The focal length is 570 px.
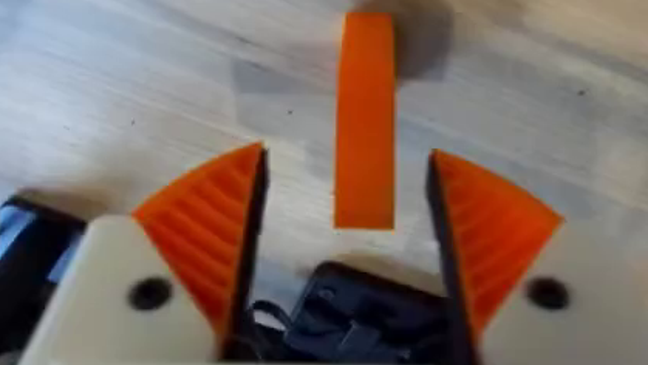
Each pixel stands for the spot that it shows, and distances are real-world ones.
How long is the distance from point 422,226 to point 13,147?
8.28 inches

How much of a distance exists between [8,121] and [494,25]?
9.03 inches

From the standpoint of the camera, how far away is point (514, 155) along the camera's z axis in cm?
26.3

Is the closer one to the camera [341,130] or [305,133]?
[341,130]

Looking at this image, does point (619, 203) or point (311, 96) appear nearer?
point (311, 96)

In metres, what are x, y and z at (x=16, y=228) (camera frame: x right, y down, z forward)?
(-0.164, 0.024, 0.307)

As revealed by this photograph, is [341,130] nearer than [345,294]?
Yes

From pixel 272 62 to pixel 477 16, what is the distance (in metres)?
0.087

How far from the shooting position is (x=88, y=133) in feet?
0.906

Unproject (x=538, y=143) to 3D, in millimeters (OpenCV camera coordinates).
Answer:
(99, -18, 258)

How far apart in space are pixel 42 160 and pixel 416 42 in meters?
0.195

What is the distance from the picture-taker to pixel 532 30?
226 mm

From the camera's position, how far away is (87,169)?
0.951ft

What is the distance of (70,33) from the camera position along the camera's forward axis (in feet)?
0.802

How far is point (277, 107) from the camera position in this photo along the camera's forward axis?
0.258 m

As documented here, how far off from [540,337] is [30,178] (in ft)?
0.863

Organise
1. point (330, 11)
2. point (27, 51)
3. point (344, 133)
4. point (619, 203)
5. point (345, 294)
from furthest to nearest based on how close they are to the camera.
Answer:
point (345, 294)
point (619, 203)
point (27, 51)
point (330, 11)
point (344, 133)

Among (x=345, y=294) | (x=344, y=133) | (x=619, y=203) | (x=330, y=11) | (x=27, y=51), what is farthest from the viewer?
(x=345, y=294)

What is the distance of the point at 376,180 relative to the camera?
7.04 inches

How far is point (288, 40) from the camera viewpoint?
0.780 ft

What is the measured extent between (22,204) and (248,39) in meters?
0.159

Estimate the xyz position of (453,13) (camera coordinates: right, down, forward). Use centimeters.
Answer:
(5.2, -6.8, 22.5)

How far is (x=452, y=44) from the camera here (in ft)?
0.763
